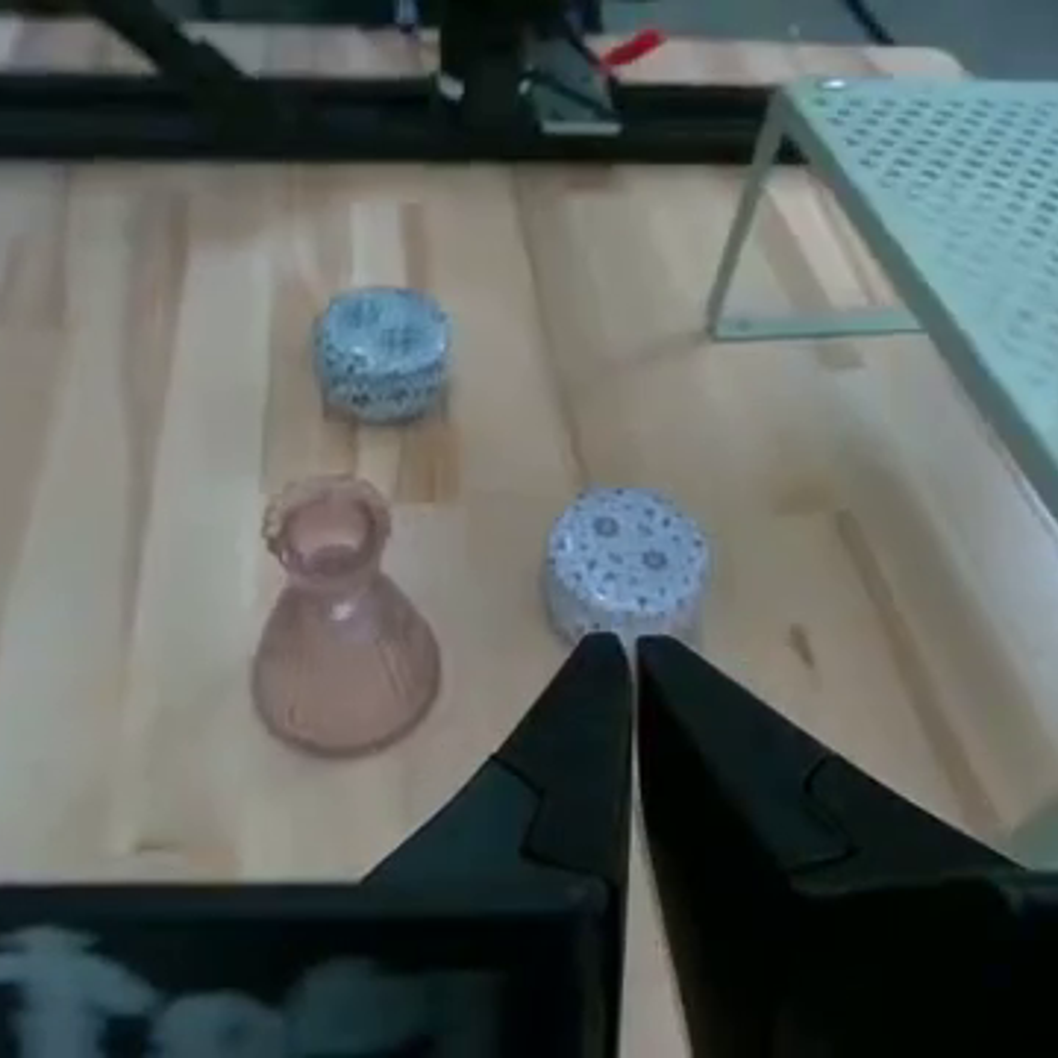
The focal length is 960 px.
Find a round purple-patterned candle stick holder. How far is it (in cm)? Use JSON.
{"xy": [627, 553], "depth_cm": 35.8}
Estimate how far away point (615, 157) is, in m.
0.620
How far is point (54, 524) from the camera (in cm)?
39.0
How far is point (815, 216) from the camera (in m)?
0.604
